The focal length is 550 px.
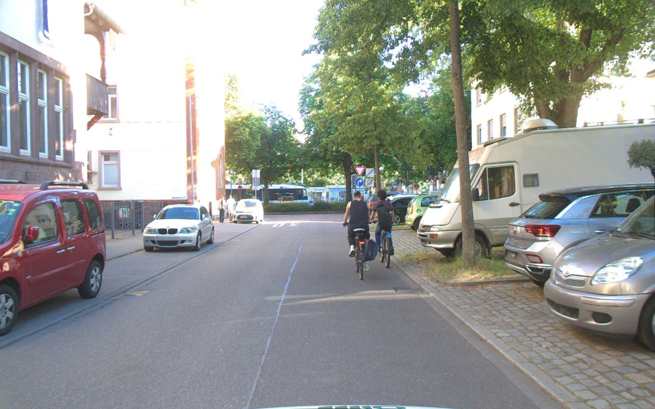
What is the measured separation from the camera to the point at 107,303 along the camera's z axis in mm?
9137

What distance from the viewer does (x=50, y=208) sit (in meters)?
8.11

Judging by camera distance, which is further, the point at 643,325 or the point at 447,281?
the point at 447,281

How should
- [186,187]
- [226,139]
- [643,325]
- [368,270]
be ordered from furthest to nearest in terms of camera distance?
[226,139] → [186,187] → [368,270] → [643,325]

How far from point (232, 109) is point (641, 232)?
4397 cm

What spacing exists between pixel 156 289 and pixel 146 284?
0.85 meters

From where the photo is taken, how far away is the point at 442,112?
46.4 m

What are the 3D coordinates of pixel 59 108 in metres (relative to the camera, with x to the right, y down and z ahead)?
(-8.28, -2.67, 16.70)

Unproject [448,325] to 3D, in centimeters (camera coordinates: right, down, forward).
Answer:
(147, 152, 706)

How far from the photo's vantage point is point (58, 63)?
53.1 ft

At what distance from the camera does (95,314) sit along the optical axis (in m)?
8.22

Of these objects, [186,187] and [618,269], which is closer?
[618,269]

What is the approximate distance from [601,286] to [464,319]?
2.20m

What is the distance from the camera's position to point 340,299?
8.70 m

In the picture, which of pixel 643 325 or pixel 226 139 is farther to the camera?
pixel 226 139

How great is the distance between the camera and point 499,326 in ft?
22.1

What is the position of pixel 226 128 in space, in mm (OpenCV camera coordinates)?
(-9106, -5904, 46979)

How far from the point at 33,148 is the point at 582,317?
14440 mm

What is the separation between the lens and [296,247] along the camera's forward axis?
1759cm

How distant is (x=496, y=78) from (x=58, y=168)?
40.7 feet

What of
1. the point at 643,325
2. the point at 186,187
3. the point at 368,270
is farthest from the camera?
the point at 186,187

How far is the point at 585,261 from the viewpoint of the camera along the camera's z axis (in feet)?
19.1

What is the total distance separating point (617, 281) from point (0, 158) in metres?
13.3
